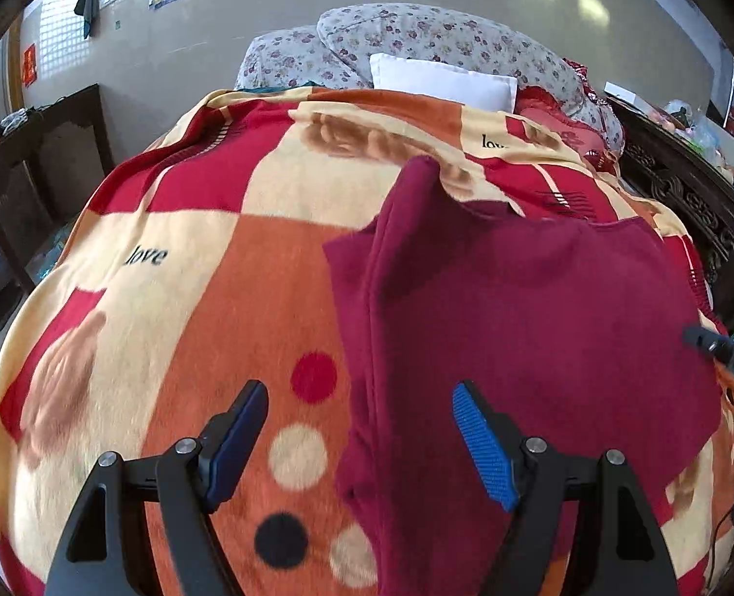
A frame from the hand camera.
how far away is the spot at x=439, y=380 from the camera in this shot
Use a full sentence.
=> Relative to the camera, the spot at x=439, y=380 sits at a depth of 14.2 centimeters.
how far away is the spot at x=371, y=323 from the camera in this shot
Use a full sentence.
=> Relative to the camera, the spot at x=371, y=323 sits at a depth of 14.8 centimeters.
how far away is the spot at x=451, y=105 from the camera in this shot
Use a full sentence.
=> Relative to the camera, the spot at x=451, y=105 sits at a depth of 41.6 centimeters.
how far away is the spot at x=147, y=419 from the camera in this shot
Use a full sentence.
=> Relative to the camera, the spot at x=147, y=419 sits at a depth of 12.8 centimeters.
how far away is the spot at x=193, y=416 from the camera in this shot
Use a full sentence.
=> Relative to the camera, the spot at x=193, y=416 sits at a depth of 13.8 centimeters.
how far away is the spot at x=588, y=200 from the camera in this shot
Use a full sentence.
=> Relative to the camera, the spot at x=588, y=200 sits at a depth of 32.5 centimeters.
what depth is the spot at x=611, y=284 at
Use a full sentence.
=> Along the camera's viewing axis, the spot at x=611, y=284 is 18.3 centimeters out.
